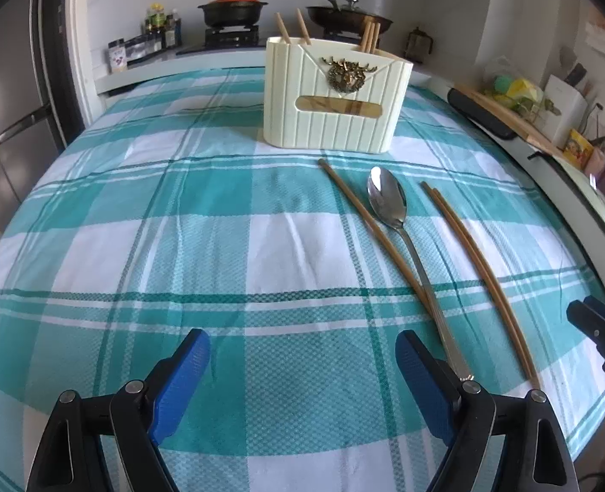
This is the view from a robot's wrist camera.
From the camera's point of view, which is nearer: the spot at (522,257) or the spot at (482,341)?
spot at (482,341)
From the camera's point of view, which is nearer: the spot at (188,451) or the spot at (257,108)?
spot at (188,451)
From the camera's point of view, which is nearer: the spot at (422,146) or the spot at (125,83)?
spot at (422,146)
Kindly provide the distance between the spot at (522,257) and the spot at (422,146). [millimetres] A rough figure will do.
214
